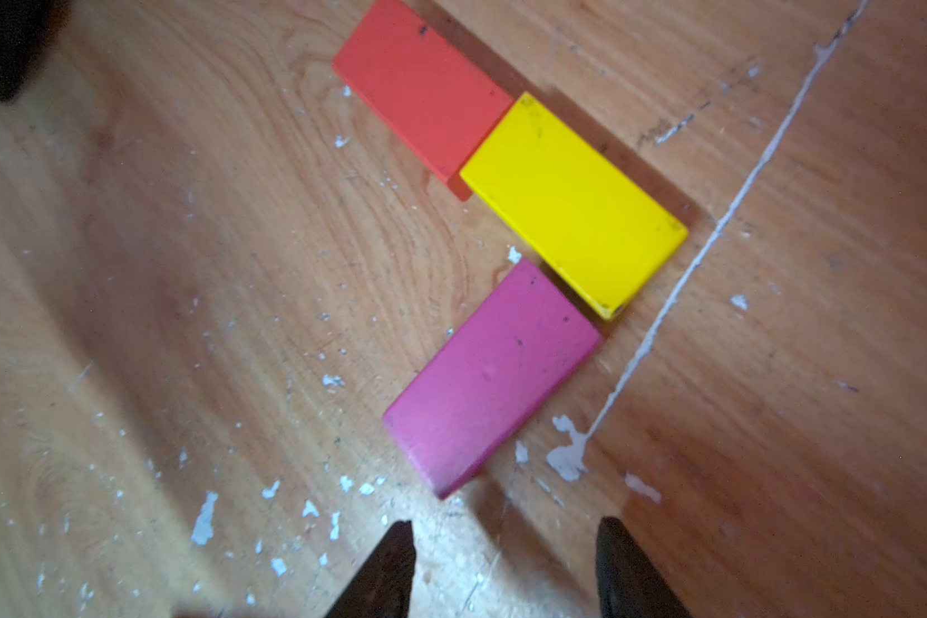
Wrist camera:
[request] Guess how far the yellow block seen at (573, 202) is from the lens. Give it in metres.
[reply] 0.100 metres
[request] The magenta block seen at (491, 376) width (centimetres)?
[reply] 3.0 centimetres
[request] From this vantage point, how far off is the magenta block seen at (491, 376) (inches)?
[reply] 4.0 inches
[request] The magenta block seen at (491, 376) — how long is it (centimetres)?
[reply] 6.0 centimetres
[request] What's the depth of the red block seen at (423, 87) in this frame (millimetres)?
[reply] 116 millimetres
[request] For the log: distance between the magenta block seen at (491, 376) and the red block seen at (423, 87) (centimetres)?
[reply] 8.6 centimetres
